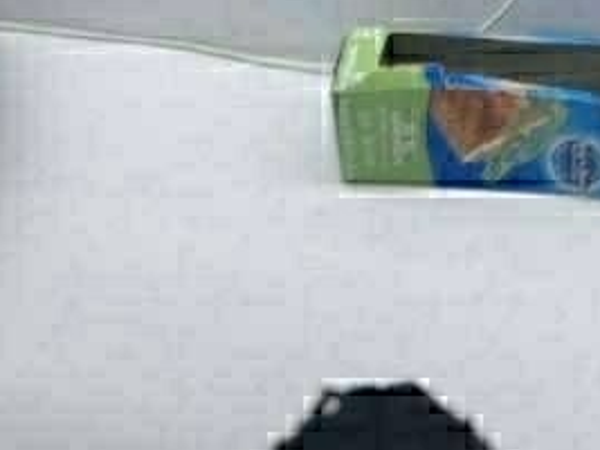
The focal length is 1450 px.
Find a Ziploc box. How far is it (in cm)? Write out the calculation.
Pixel: (522, 113)
Edge pixels: (507, 188), (514, 40)
Size in pixels = sqrt((514 - 507)^2 + (188 - 40)^2) = 148 px
True size ≈ 7.2 cm
Distance = focal length * true size / size in pixels = 1450 * 7.2 / 148 = 70.5 cm
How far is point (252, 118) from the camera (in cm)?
77.2
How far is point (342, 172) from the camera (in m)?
0.727
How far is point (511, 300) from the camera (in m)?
0.674
